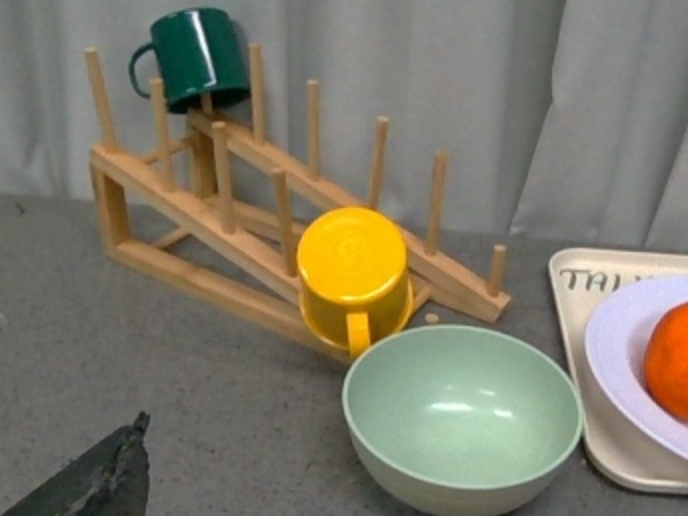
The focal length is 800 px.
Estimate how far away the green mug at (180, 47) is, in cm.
61.7
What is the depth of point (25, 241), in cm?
69.0
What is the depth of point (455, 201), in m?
0.72
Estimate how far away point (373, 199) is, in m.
0.64
